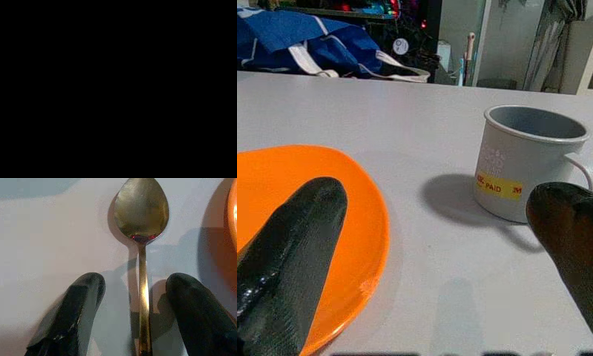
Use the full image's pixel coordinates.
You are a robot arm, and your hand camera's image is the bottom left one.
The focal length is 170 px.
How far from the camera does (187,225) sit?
0.394 ft

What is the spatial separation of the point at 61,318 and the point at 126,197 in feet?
0.31

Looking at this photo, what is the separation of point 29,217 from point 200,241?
129mm

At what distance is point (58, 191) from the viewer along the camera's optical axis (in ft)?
0.44

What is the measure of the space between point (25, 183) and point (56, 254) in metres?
0.07

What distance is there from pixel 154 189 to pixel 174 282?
0.230 ft

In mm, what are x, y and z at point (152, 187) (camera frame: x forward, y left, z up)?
(119, -25, 58)

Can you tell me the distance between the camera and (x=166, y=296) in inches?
4.15

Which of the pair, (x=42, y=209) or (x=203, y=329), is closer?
(x=203, y=329)

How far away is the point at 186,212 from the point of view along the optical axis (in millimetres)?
123

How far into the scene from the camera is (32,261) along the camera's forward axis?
0.379 ft

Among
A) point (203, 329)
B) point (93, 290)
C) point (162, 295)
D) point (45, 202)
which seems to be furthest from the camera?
point (45, 202)

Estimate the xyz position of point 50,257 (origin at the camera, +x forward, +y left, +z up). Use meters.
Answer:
(0.116, 0.047, 0.007)

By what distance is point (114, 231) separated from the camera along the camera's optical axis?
120 millimetres

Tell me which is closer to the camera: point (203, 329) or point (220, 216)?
point (203, 329)

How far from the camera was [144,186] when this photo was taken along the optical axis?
120 millimetres

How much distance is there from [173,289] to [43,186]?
129 mm

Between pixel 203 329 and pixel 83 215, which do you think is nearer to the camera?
pixel 203 329

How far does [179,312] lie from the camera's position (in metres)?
0.08

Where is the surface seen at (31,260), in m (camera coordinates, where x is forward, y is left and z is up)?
(0.116, 0.060, 0.004)

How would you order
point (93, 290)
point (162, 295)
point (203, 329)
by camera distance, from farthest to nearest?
point (162, 295) → point (93, 290) → point (203, 329)

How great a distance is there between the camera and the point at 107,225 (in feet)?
0.40

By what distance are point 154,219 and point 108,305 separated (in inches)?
2.60
